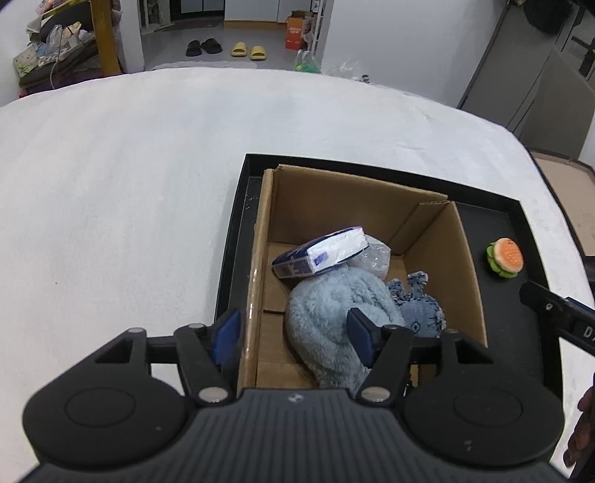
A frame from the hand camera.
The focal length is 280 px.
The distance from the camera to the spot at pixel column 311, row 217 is 22.8 centimetres.
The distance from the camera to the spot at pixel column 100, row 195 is 28.5 centimetres.
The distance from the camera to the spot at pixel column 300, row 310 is 17.2 centimetres.
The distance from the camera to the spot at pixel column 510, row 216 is 34.0 centimetres.
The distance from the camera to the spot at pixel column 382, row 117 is 44.7 centimetres.
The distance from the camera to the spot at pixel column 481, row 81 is 111.2 centimetres.
